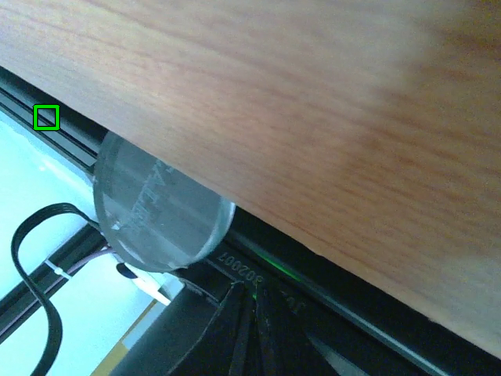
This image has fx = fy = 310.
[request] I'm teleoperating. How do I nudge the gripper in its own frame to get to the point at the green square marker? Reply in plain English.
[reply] The fingertips need to go 111 mm left, 35 mm up and 88 mm forward.
